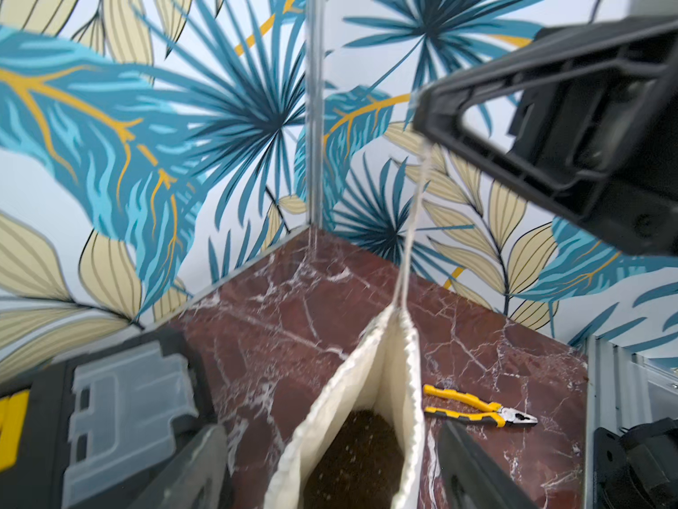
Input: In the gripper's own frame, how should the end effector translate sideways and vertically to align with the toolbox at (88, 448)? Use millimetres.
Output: left: 210 millimetres and down: 161 millimetres
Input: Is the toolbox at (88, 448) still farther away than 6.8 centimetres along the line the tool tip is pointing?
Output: yep
